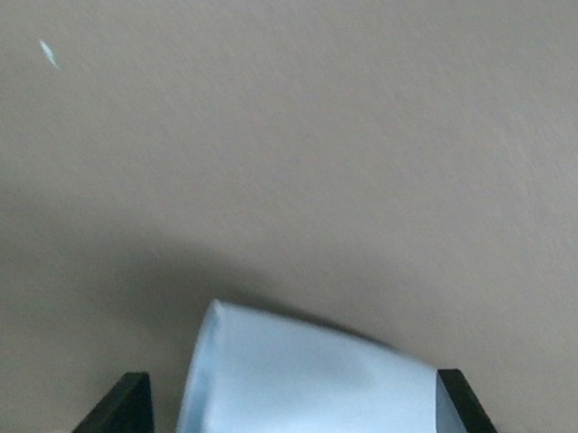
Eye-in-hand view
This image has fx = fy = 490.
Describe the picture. A blurry close-up shows a pale blue, smooth-sided object between two dark gripper tips, above a plain greyish-brown surface with a small light speck at the upper left.
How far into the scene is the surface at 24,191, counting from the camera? about 19.6 cm
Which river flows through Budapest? The Danube flows through Budapest.
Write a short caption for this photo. A pale blue object between dark gripper fingers over a plain greyish surface.
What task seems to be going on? The gripper seems to be grasping or holding a pale blue object.
